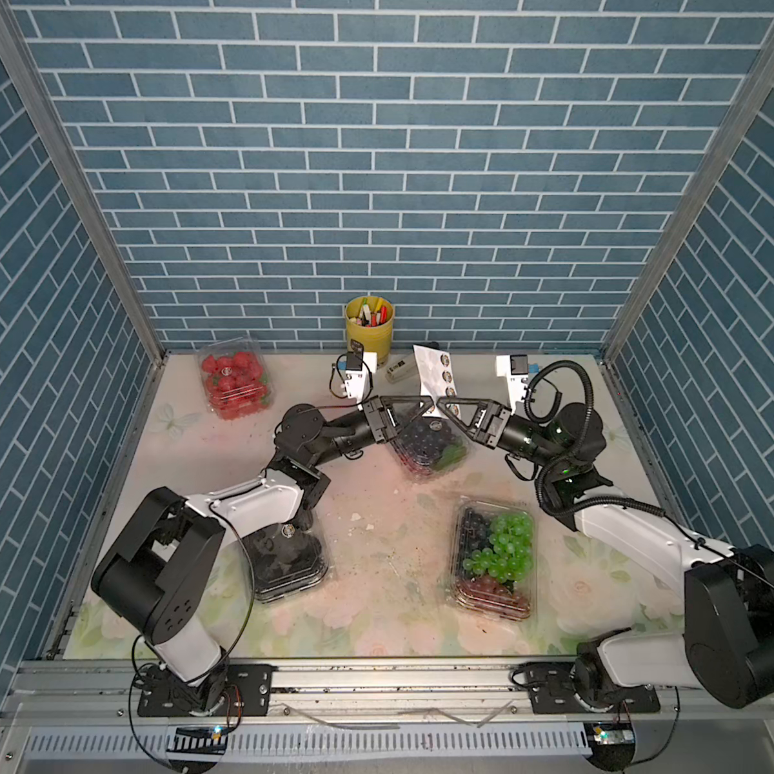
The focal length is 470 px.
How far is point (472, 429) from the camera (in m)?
0.688
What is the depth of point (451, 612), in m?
0.826
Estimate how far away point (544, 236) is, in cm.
102.4
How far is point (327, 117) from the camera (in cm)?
83.7
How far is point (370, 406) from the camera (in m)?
0.671
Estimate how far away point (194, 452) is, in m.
1.054
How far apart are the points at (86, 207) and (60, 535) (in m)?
0.633
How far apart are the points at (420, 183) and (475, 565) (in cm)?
72.4
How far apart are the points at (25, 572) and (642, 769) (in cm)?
100.1
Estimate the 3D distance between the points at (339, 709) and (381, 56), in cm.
104.2
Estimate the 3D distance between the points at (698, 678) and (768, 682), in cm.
5.8
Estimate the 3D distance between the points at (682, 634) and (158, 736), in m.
0.728
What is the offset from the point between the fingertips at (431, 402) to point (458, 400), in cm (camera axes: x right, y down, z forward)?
4.1, -0.2, -0.6
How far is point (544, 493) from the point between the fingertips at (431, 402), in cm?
20.4
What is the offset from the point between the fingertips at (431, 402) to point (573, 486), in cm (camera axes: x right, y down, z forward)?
18.6, 11.4, -6.5
